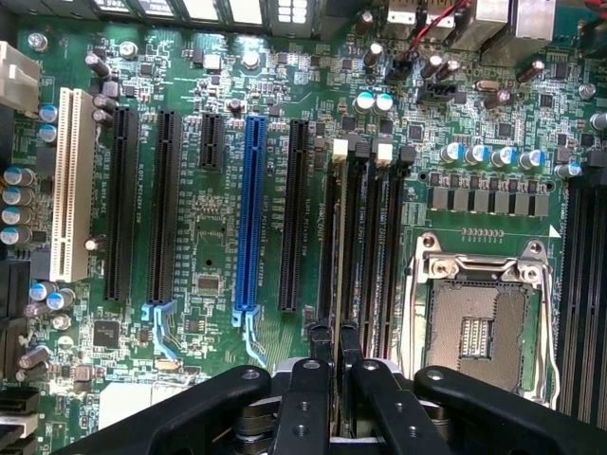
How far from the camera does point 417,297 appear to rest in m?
0.185

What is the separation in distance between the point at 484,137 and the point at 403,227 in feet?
0.201

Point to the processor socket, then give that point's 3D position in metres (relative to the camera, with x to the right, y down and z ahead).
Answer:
[474,322], at (0.086, 0.046, 0.186)

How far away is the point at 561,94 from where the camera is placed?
189 mm

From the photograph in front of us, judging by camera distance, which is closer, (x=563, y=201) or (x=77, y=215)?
(x=77, y=215)

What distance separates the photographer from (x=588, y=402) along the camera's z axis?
19.0 centimetres

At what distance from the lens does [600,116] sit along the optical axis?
0.614 ft

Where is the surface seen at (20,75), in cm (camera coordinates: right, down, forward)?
(-12.2, -6.7, 15.9)

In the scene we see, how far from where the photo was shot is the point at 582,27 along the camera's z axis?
0.602 feet

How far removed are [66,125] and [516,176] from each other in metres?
0.214

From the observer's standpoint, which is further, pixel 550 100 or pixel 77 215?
pixel 550 100

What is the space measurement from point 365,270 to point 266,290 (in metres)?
0.049

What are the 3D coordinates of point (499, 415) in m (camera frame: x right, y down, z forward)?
(0.045, 0.042, 0.085)

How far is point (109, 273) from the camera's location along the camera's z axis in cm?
17.0

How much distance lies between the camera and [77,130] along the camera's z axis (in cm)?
16.3

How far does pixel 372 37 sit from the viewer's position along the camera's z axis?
18.3 centimetres

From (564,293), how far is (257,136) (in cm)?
17.4

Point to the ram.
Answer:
[335,304]
